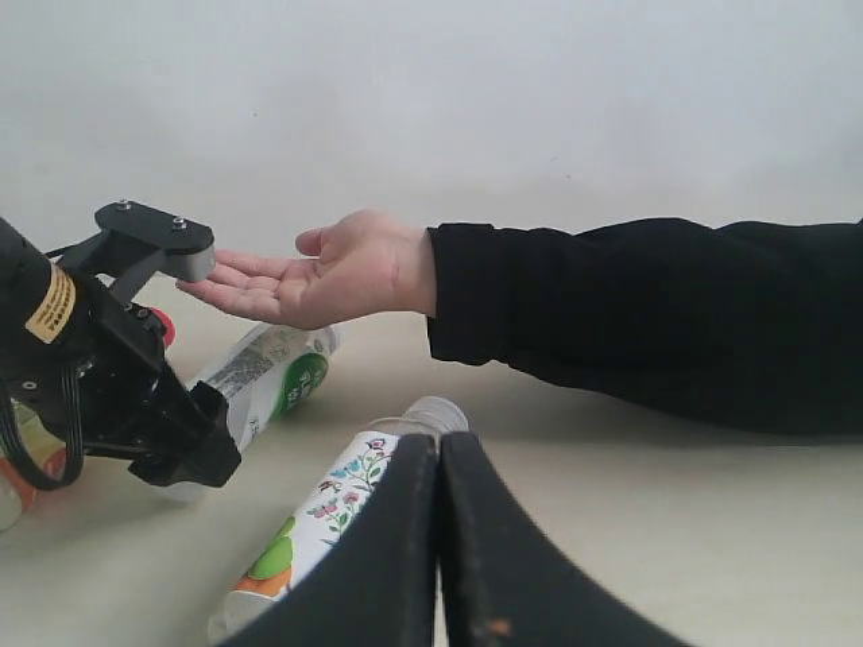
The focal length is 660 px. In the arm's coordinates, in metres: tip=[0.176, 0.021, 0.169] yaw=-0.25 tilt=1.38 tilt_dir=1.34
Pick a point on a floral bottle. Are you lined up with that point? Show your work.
Floral bottle: pixel (331, 506)
Where the gripper would land if lowered straight down: below the image
Offset right in the image ≈ -0.058 m
Offset up in the image ≈ 0.135 m
Image right, in the arm's axes = (cos(yaw), sin(yaw)) = (cos(-0.25), sin(-0.25)) = (0.969, -0.247)
Image up, in the arm's axes = (-sin(yaw), cos(yaw)) = (0.247, 0.969)
Move = offset right * image right + offset up * image up = -0.058 * (0.969, -0.247) + 0.135 * (0.247, 0.969) = (-0.023, 0.145) m
Goal = tip + move = (0.176, 0.021) + (-0.023, 0.145) = (0.153, 0.166) m
Length of the move = sqrt((-0.023)^2 + 0.145^2) = 0.147 m
Lined up (within 0.02 m)? 0.147 >= 0.02, so no
